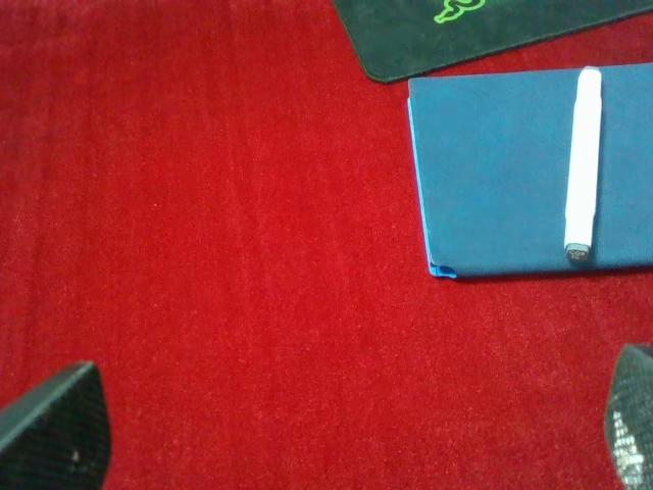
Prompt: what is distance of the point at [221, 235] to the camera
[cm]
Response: Close to 40.5 cm.

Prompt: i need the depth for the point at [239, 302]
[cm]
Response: 38.3 cm.

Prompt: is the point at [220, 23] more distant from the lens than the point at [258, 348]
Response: yep

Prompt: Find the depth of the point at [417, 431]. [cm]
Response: 34.4 cm or so.

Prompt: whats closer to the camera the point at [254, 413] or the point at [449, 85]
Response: The point at [254, 413] is closer.

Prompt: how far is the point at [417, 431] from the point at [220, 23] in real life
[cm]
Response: That's roughly 34.2 cm.

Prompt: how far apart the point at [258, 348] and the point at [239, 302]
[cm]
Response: approx 3.3 cm

